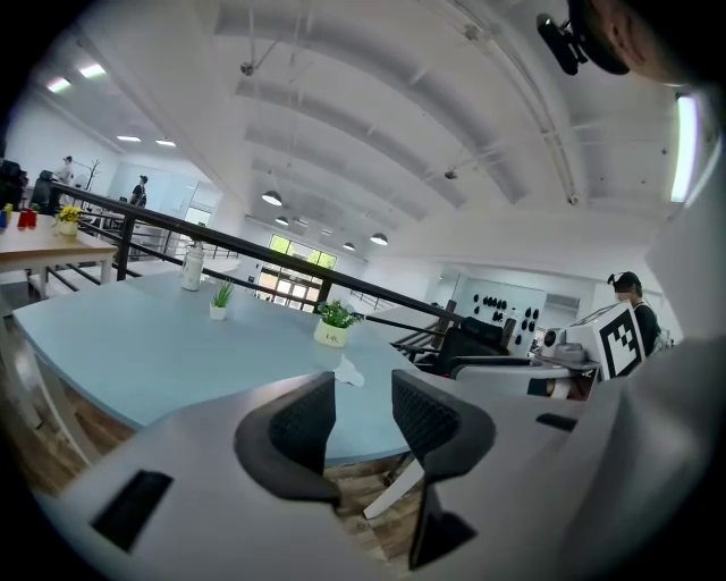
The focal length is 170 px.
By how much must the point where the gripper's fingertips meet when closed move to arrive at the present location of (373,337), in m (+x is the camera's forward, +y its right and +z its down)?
(0.797, 0.042, 0.202)

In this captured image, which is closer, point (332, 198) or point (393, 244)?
point (332, 198)

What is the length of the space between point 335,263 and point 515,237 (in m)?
5.45

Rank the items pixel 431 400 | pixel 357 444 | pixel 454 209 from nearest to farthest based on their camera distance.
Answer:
pixel 431 400, pixel 357 444, pixel 454 209

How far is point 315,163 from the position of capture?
3.51m

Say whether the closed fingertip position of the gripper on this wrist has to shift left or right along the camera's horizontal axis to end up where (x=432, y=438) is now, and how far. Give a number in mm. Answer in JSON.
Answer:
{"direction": "right", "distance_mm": 21}

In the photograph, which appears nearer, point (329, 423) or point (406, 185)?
point (329, 423)

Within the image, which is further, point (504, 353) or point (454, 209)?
point (454, 209)

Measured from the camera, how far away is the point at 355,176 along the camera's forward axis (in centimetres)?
382.3

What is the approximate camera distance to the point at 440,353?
4.229 ft

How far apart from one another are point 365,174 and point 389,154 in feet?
3.00

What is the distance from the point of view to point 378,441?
253 millimetres

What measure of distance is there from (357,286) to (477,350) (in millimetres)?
1055

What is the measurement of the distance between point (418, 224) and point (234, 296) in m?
5.41

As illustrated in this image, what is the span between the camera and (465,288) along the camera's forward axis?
5.24 meters

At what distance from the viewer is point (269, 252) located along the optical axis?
87.0 centimetres

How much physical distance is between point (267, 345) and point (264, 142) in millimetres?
4851

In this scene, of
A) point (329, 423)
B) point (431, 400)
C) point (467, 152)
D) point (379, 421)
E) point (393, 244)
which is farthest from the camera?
point (393, 244)

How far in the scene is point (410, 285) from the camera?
507.9 cm

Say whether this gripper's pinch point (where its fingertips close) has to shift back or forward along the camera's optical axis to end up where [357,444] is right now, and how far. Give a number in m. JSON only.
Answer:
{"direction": "forward", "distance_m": 0.127}

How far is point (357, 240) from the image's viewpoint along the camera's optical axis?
6.24 m

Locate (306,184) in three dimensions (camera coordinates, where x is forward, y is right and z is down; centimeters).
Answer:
(431.4, -164.7, -303.1)

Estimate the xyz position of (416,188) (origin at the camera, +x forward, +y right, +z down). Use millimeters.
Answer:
(3758, 1280, -2491)

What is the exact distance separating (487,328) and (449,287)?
453.2 cm

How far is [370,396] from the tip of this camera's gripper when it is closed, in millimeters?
354

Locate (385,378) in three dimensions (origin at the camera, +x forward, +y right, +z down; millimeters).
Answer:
(511, 65, 282)

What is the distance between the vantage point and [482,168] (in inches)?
89.12
